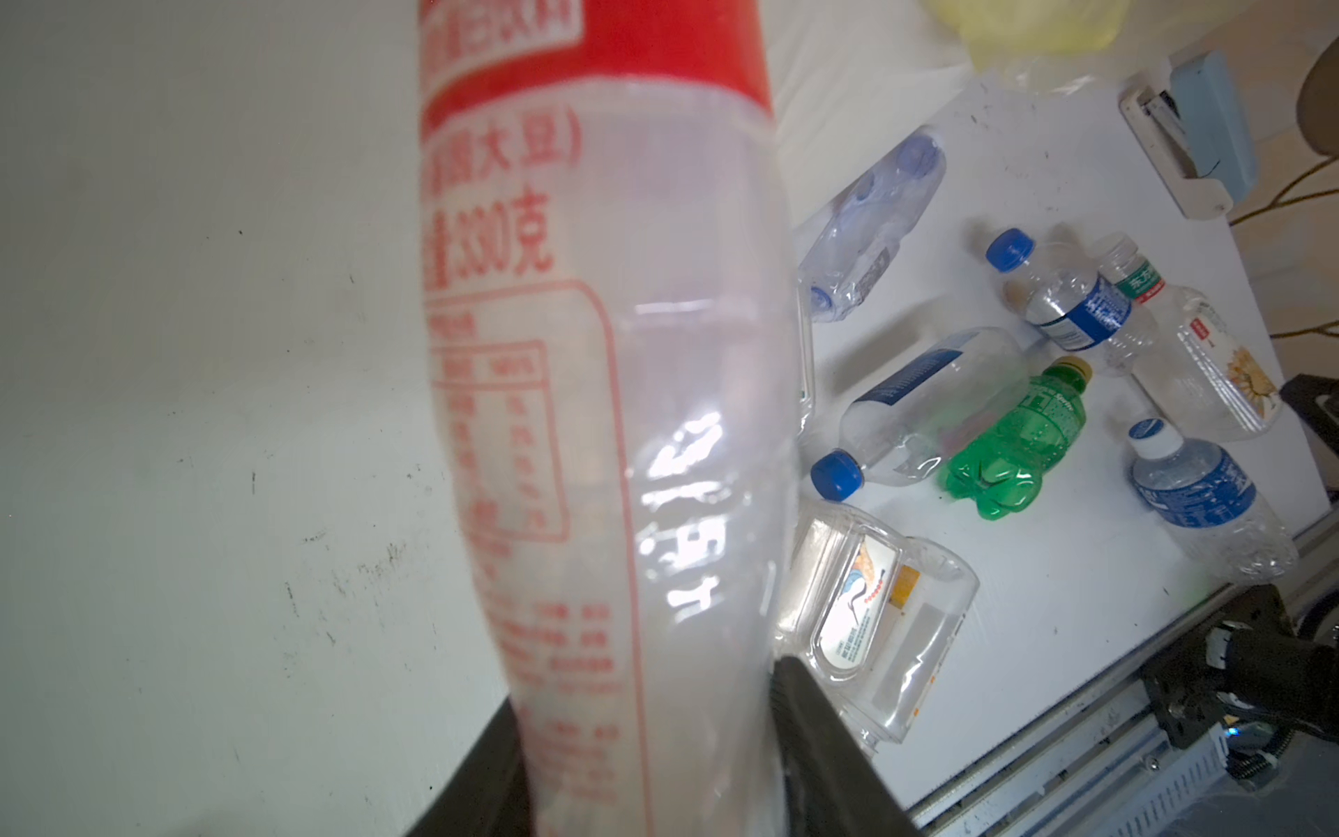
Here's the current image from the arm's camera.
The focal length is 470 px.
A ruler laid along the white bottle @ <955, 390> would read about 18 centimetres.
